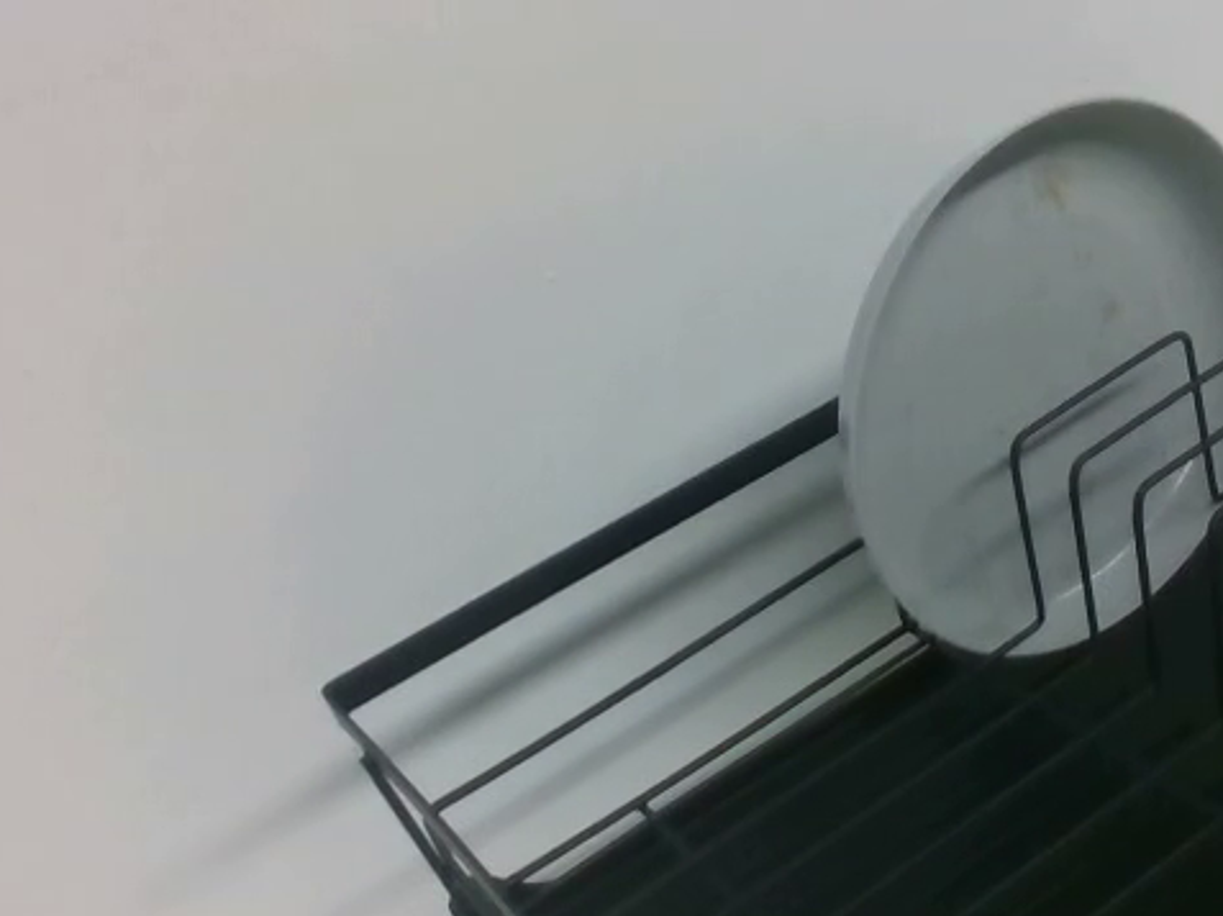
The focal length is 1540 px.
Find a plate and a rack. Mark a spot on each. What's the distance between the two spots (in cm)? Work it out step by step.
Plate: pixel (1042, 309), depth ≈ 52.1 cm
Rack: pixel (583, 555), depth ≈ 49.0 cm
Gap in the image plane ≈ 17.3 cm
Depth gap = 52.1 - 49.0 = 3.1 cm
Straight-line distance = √(gap in the image plane² + depth gap²) = √(17.3² + 3.1²) = 17.6 cm
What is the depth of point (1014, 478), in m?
0.53
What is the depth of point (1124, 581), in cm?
56.9
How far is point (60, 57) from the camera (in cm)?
42.3
